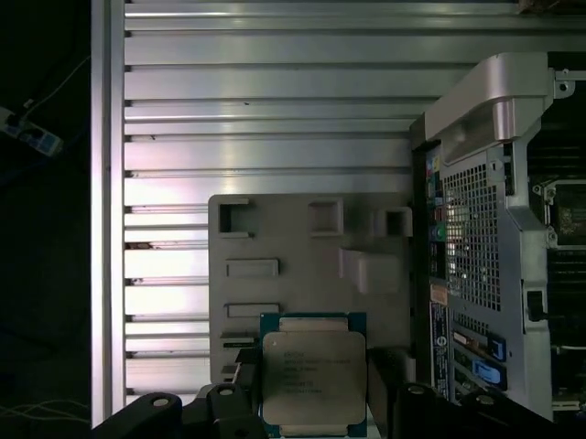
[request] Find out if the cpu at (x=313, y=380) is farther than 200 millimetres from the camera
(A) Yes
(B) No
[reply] B
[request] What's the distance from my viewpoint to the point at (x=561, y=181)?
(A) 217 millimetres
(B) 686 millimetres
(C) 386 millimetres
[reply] C
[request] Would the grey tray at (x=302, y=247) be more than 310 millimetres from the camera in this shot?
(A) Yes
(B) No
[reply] A
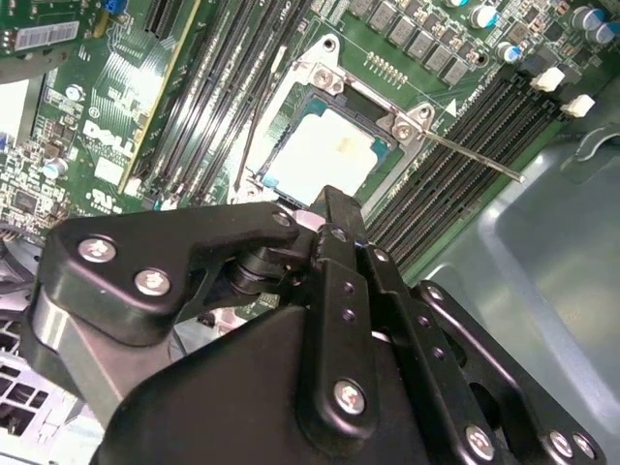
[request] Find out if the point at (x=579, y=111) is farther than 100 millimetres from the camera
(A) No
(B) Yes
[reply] B
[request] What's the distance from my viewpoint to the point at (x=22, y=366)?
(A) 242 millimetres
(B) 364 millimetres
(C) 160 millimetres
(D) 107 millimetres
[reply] A
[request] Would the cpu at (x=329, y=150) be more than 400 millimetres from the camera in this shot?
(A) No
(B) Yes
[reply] A
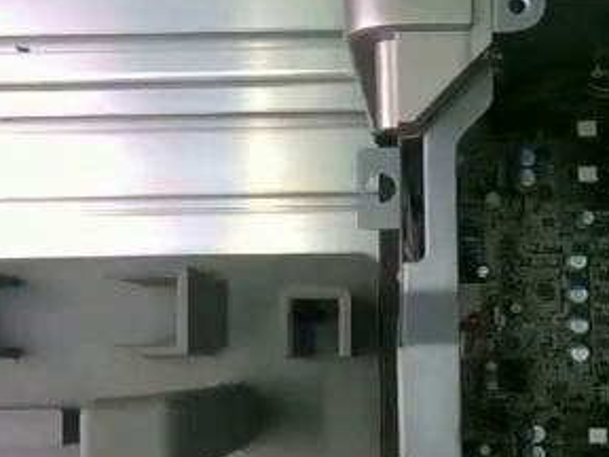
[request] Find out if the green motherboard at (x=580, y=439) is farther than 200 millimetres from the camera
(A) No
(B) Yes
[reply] B
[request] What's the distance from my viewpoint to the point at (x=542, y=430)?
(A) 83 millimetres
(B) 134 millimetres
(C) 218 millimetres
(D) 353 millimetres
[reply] D
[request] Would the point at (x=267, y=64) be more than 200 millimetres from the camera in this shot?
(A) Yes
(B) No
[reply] A
